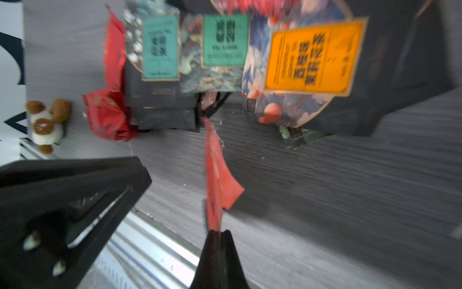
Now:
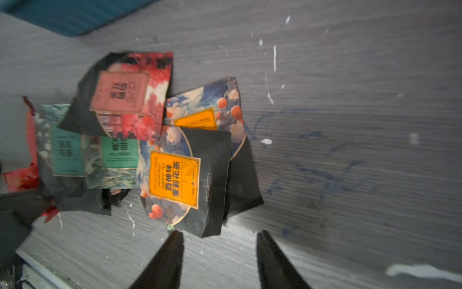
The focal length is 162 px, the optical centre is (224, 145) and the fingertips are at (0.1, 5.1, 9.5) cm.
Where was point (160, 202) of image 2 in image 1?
[281, 99]
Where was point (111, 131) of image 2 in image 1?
[223, 8]
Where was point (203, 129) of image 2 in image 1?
out of view
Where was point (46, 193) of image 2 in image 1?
[131, 105]
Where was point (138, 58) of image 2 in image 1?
out of view
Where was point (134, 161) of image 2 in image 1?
[240, 58]
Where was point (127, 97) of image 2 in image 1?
out of view
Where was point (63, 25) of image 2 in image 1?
out of view
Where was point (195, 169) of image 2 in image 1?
[354, 37]
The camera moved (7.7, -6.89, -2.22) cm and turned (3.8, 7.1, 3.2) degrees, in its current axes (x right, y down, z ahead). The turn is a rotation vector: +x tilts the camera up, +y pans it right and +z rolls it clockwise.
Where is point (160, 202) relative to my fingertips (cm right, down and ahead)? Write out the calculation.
Same point in image 1: (281, 99)
Lens distortion: small
Without the rotation = (281, 99) rotated by (-3.8, -7.1, -3.2) degrees = (256, 109)
Shift in x = 256 - 160 = 96 px
Pixels from centre = 256 - 224 = 32 px
Depth = (focal length × move right - pixels from centre × move ahead) / shift = (162 × 7.7 - 32 × (-2.22)) / 96 = (1247.4 - (-71.04)) / 96 = 1318.44 / 96 = 13.7 cm
Right of the camera ≈ -5.4 cm
Down from the camera ≈ 4.5 cm
Offset = (right, down, depth) - fingertips = (-5.4, 4.5, 13.7) - (0.1, 5.1, 9.5) = (-5.5, -0.6, 4.2) cm
Between the fingers? no
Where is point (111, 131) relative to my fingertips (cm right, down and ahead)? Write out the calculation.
Same point in image 1: (223, 8)
Lens distortion: small
Without the rotation = (223, 8) rotated by (-3.8, -7.1, -3.2) degrees = (196, 25)
Shift in y = 25 - 131 = -106 px
Pixels from centre = 25 - 145 = -120 px
Depth = (focal length × move down - pixels from centre × move ahead) / shift = (162 × (-6.89) - (-120) × (-2.22)) / (-106) = (-1116.18 - 266.4) / (-106) = -1382.58 / (-106) = 13.0 cm
Right of the camera = (x - centre x) × depth / focal length = (111 - 224) × 13.0 / 162 = -9.1 cm
Down from the camera = (y - centre y) × depth / focal length = (131 - 145) × 13.0 / 162 = -1.1 cm
Offset = (right, down, depth) - fingertips = (-9.1, -1.1, 13.0) - (0.1, 5.1, 9.5) = (-9.2, -6.2, 3.5) cm
Between the fingers? no
